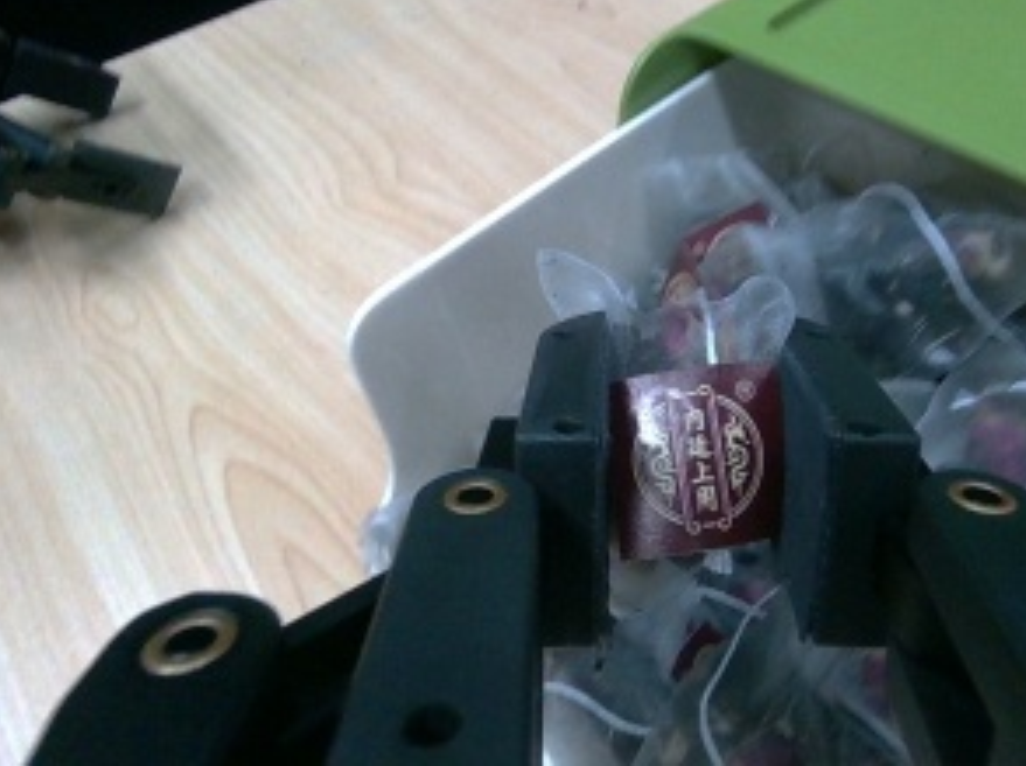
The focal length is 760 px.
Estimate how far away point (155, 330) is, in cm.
28.1
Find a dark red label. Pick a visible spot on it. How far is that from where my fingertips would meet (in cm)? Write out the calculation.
Where the fingertips would meet: at (668, 390), depth ≈ 11.2 cm
Dark red label: at (698, 428), depth ≈ 9.0 cm
Ahead = object depth − fingertip depth = 9.0 − 11.2 = -2.2 cm
Right of the fingertips ≈ 0.2 cm
Down from the fingertips ≈ 0.3 cm
Total distance = √(ahead² + right² + down²) = √((-2.2)² + 0.2² + 0.3²) = 2.2 cm
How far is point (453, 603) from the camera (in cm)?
5.8
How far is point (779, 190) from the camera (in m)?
0.17
